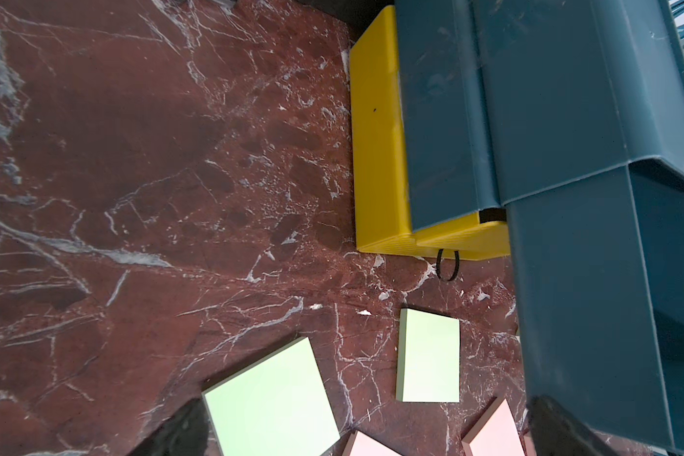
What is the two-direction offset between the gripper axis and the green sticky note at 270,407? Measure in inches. 2.7 in left / 4.8 in down
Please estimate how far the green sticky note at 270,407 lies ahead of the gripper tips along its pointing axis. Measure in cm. 8.9 cm
